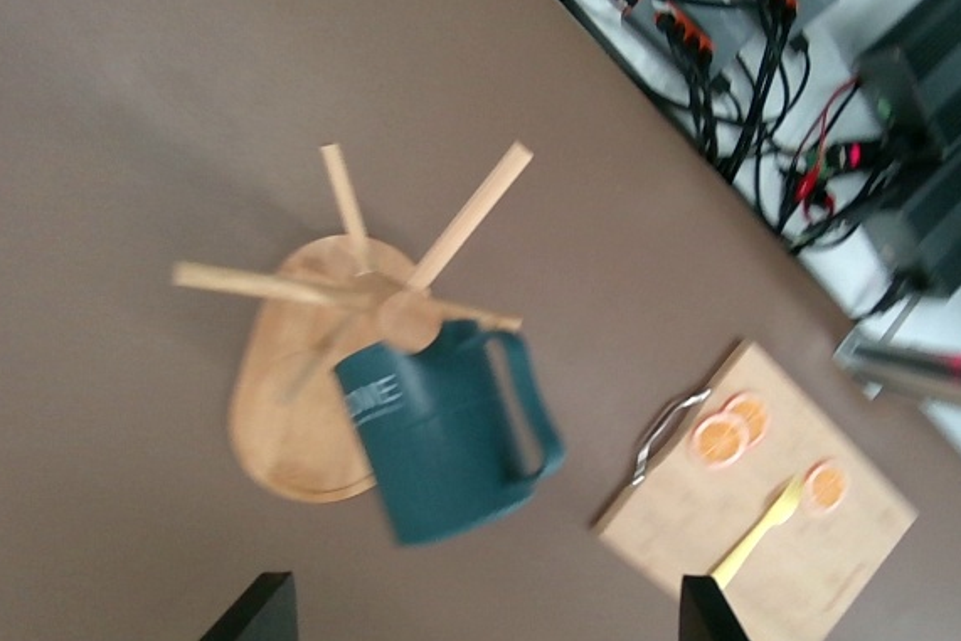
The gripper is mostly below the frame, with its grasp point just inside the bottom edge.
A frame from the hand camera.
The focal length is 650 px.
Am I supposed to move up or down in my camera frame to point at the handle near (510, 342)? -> Up
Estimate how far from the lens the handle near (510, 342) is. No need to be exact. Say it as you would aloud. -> Three hundred fifteen millimetres
